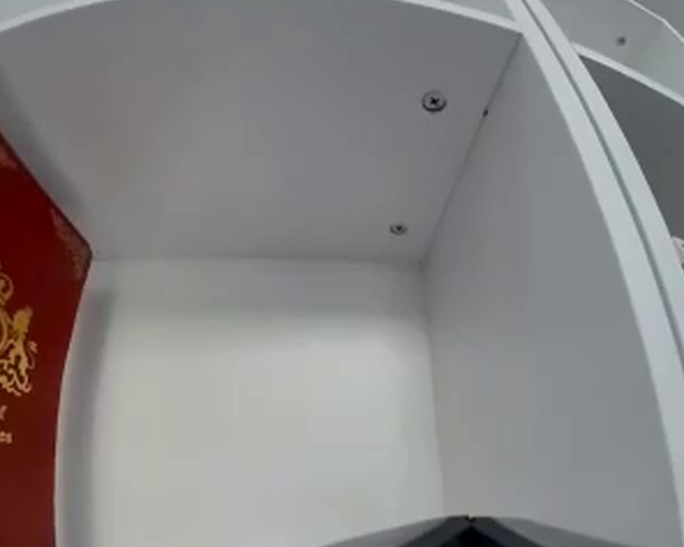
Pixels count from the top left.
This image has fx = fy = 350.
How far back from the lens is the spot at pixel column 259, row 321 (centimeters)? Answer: It's 33.1 centimeters away.
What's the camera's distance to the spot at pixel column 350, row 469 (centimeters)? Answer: Its depth is about 26.2 centimeters.
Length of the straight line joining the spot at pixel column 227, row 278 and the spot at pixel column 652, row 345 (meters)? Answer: Roughly 0.344 meters.
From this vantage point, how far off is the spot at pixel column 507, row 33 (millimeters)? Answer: Somewhere near 161 millimeters.
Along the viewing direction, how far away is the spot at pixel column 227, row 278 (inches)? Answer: Its depth is about 13.9 inches.
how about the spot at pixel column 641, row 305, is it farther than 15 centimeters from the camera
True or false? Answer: False
